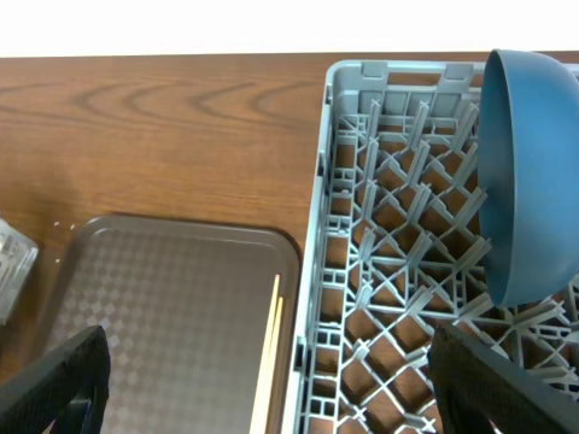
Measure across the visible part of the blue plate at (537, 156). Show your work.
True size ≈ 16.4 cm
Edge pixels: (537, 54), (537, 300)
Size in pixels = 300 - 54 = 246 px
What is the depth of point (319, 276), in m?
0.41
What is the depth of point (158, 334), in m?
0.45
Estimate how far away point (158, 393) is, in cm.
41.9
